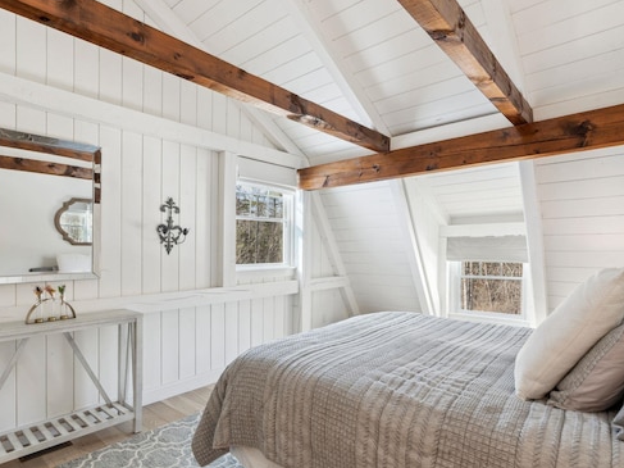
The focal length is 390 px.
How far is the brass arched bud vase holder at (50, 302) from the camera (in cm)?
233.2
